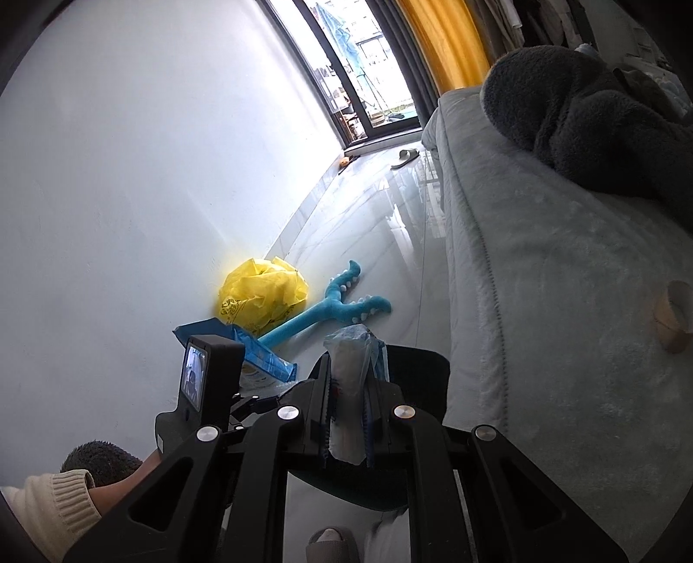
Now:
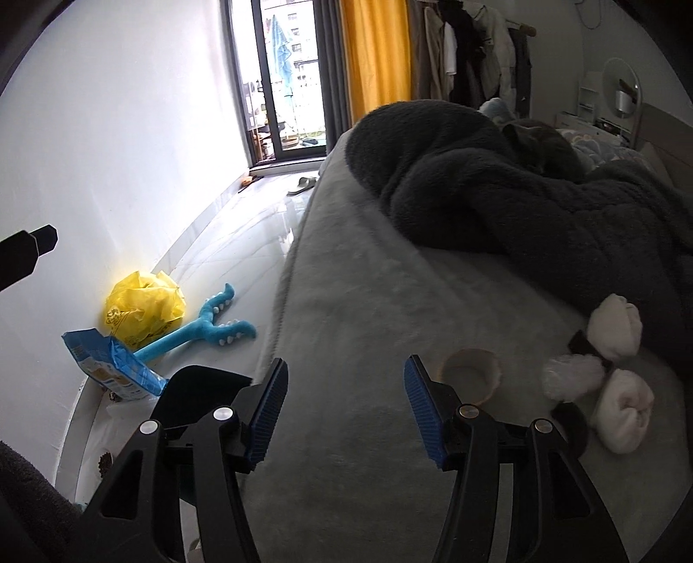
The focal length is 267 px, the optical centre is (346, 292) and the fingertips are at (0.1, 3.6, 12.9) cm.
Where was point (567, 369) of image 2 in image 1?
out of view
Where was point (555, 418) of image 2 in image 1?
out of view
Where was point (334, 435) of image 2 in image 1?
[600, 382]
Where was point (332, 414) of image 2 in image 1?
[592, 359]
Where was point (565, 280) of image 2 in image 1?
out of view
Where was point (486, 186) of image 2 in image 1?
[638, 126]
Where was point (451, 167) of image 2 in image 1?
[606, 107]
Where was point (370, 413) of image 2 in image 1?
[622, 352]
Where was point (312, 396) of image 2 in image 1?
[564, 342]
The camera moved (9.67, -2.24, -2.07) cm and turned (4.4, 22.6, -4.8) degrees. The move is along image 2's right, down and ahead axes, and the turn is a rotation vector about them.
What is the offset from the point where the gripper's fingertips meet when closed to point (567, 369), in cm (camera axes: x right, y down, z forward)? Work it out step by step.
Match in image 1: out of view, so can't triangulate
Depth by eye ~ 13.8 cm
Right of the camera ~ 16.1 cm
Down from the camera ~ 5.6 cm
From the fingertips = (right, down, depth) - fingertips = (16.1, 5.6, 13.8) - (0.1, 3.6, 12.9) = (16.0, 2.0, 0.9) cm
Between the fingers? no
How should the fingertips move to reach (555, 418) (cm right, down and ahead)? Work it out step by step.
Match in image 1: out of view, so can't triangulate
Depth by eye ~ 13.3 cm
Right of the camera ~ 15.4 cm
Down from the camera ~ 9.3 cm
From the fingertips = (right, down, depth) - fingertips = (15.4, 9.3, 13.3) - (0.1, 3.6, 12.9) = (15.3, 5.7, 0.4) cm
Between the fingers? no
